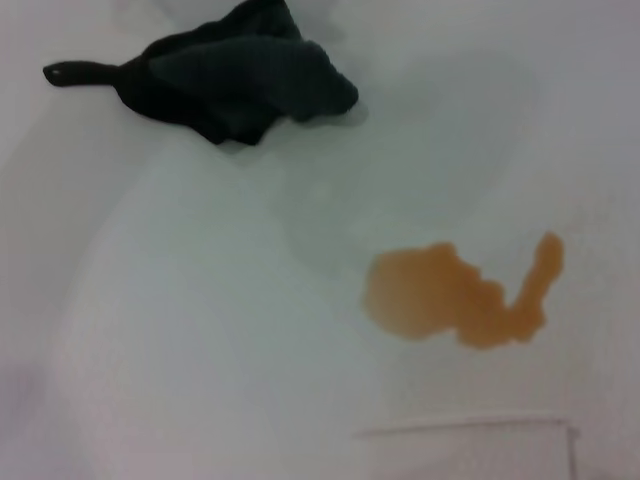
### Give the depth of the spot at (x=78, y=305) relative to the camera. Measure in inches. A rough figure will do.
11 in

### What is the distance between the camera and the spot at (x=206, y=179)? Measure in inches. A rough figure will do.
12 in

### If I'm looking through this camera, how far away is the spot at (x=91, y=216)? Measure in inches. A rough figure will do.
12 in

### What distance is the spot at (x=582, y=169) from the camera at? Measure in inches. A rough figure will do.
11 in

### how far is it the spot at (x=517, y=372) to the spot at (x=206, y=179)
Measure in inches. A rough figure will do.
7 in

